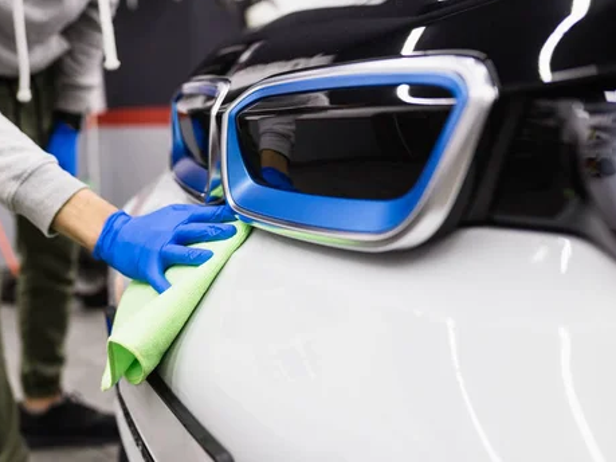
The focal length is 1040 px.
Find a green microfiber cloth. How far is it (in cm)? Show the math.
Position in the image: (160, 313)
Edge pixels: (101, 387), (242, 222)
Span in the image = √((242 − 101)² + (387 − 222)²) = 217 px
True span ≈ 24.3 cm
Depth = focal length × true span / span in the image = 1040 × 24.3 / 217 = 116.5 cm
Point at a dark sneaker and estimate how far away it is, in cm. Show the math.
Position in the image: (69, 426)
Edge pixels: (20, 426), (117, 426)
Span in the image = 117 − 20 = 97 px
True span ≈ 21.1 cm
Depth = focal length × true span / span in the image = 1040 × 21.1 / 97 = 226.2 cm
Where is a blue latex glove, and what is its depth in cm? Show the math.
Position in the image: (161, 241)
Edge pixels: (95, 257), (234, 219)
Span in the image = √((234 − 95)² + (257 − 219)²) = 144 px
True span ≈ 17.8 cm
Depth = focal length × true span / span in the image = 1040 × 17.8 / 144 = 128.6 cm
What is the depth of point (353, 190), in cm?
106.5
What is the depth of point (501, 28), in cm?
97.5
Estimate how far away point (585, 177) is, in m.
0.924
